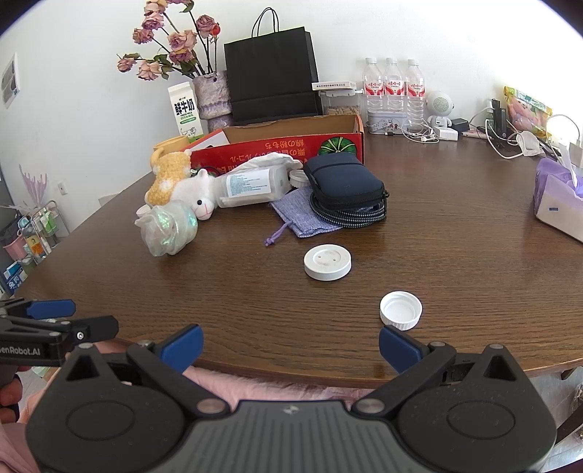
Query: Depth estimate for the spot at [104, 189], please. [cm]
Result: 114.4
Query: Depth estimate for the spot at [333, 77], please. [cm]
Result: 67.8
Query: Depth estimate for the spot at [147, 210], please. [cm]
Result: 37.5
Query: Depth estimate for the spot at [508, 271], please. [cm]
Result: 19.4
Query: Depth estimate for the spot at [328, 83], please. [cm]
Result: 56.0
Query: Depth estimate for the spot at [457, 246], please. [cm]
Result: 23.3
